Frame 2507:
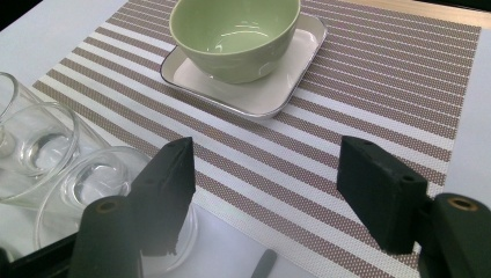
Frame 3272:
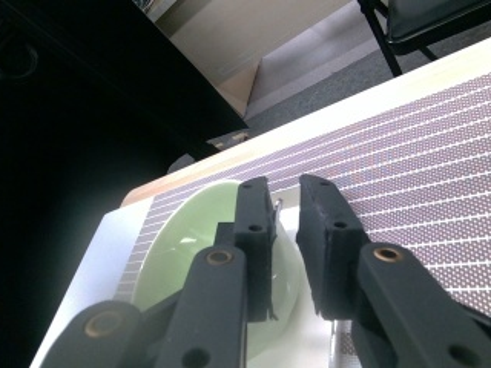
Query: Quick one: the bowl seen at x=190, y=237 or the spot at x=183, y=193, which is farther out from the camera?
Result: Of the spot at x=183, y=193 and the bowl seen at x=190, y=237, the one sitting further away is the spot at x=183, y=193.
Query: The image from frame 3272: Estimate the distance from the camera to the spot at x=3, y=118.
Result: The spot at x=3, y=118 is at a depth of 121.4 centimetres.
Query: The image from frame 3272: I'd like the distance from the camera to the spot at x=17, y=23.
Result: The camera sees the spot at x=17, y=23 at a depth of 121.2 centimetres.
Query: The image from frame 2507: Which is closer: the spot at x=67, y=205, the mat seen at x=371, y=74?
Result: Measured from the camera, the closer of the spot at x=67, y=205 and the mat seen at x=371, y=74 is the spot at x=67, y=205.
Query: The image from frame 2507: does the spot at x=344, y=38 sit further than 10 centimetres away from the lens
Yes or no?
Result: yes
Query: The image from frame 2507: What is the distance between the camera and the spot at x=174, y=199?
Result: The distance between the lens and the spot at x=174, y=199 is 7.5 centimetres.
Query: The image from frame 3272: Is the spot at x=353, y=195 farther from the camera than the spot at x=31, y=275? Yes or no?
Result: no
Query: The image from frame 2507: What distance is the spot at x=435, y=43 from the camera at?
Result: Looking through the camera, the spot at x=435, y=43 is about 26.5 centimetres away.
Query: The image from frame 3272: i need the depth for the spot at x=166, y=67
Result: The spot at x=166, y=67 has a depth from the camera of 134.0 centimetres.
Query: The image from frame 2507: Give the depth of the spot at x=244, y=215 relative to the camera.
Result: The range from the camera to the spot at x=244, y=215 is 20.5 centimetres.
